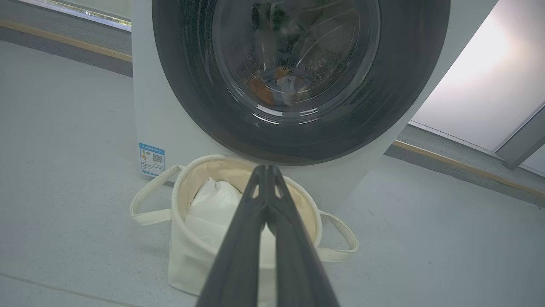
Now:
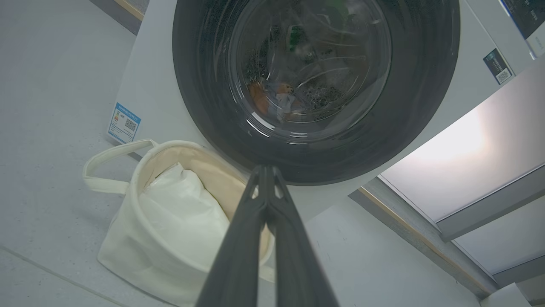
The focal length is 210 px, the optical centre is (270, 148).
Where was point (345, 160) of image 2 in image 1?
[366, 119]
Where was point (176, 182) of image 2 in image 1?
[213, 195]
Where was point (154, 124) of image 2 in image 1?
[176, 150]
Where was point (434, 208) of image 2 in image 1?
[487, 138]
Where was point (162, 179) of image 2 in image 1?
[200, 196]
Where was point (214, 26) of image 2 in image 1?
[192, 38]
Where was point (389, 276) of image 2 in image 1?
[459, 223]
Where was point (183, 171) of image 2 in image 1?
[216, 184]
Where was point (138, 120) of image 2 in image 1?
[162, 152]
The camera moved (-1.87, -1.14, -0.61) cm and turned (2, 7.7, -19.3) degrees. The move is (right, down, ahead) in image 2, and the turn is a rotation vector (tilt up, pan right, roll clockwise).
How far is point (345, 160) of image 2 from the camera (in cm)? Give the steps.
Same point in image 1: (366, 119)
Lens distortion: small
Corrected for the turn = (366, 119) rotated by (-2, -7.7, 19.3) degrees = (337, 155)
Parallax in x = 337 - 345 = -8 px, too small to triangulate
Depth by eye ≈ 45.4 cm
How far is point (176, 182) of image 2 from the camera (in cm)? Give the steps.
Same point in image 1: (213, 195)
Lens distortion: small
Corrected for the turn = (213, 195) rotated by (-2, -7.7, 19.3) degrees = (167, 178)
Parallax in x = 167 - 176 = -9 px, too small to triangulate
Depth by eye ≈ 51.5 cm
